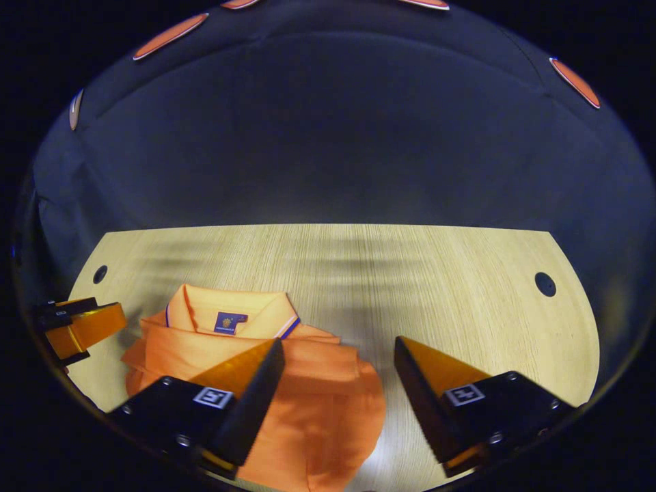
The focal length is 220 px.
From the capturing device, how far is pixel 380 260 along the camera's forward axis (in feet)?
0.901

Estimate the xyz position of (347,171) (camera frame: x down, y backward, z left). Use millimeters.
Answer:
(-101, -250, -23)

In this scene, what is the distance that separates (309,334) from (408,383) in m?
0.121

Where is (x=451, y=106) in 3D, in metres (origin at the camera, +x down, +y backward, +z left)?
(-0.167, -0.157, -0.126)

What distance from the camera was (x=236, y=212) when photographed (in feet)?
1.029

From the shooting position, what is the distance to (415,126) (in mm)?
188

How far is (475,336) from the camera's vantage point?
0.598ft

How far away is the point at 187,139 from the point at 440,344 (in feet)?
1.295

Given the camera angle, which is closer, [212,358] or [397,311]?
[212,358]

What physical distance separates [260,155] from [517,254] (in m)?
0.418

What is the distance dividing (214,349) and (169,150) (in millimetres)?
283

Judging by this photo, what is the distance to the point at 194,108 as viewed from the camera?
0.166m

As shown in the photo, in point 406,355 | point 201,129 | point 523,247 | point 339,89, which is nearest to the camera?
point 406,355

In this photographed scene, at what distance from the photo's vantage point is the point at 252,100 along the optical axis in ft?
0.555

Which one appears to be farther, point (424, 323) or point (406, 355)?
point (424, 323)

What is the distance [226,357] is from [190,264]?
17.8 centimetres

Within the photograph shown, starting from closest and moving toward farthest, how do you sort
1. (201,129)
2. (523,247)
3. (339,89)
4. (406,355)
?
(406,355), (339,89), (201,129), (523,247)

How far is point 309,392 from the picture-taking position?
14.8cm

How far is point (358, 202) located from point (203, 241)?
0.252 meters

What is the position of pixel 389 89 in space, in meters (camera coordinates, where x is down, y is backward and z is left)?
(-0.173, -0.154, -0.058)

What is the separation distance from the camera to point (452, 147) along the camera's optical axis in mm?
201

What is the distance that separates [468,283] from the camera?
0.235 meters

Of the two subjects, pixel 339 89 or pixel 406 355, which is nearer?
pixel 406 355
